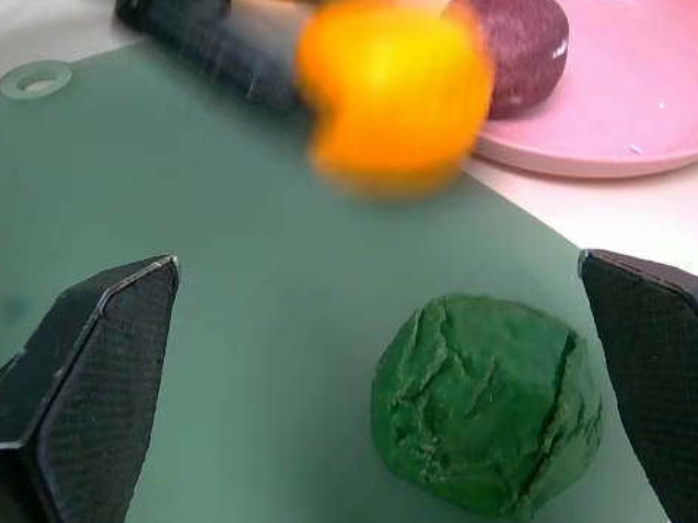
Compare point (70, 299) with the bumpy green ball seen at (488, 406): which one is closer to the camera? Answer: point (70, 299)
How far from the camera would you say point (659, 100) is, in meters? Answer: 0.282
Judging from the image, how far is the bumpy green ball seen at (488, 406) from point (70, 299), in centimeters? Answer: 10.5
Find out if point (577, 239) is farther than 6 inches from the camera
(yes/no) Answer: yes
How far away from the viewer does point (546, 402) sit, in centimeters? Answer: 14.6
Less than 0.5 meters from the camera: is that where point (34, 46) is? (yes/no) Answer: yes
